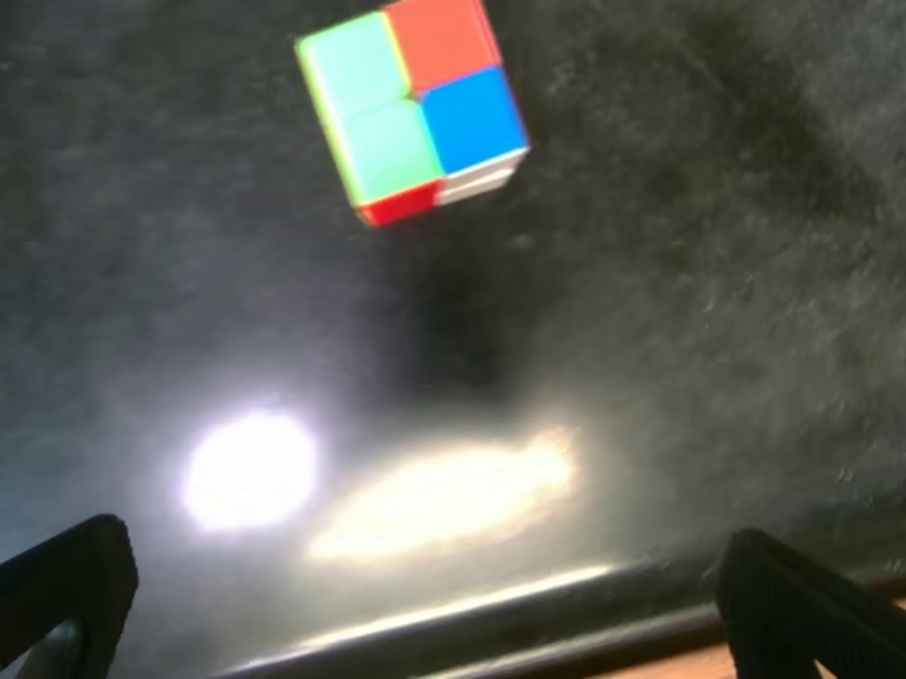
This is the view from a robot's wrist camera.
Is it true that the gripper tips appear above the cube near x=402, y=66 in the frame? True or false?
False.

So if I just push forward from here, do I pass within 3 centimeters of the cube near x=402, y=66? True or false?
False.

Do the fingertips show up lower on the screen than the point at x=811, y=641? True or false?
False.

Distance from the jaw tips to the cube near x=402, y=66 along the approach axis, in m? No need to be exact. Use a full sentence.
Looking down the gripper's axis, the fingertips are behind the cube near x=402, y=66 by 0.11 meters.

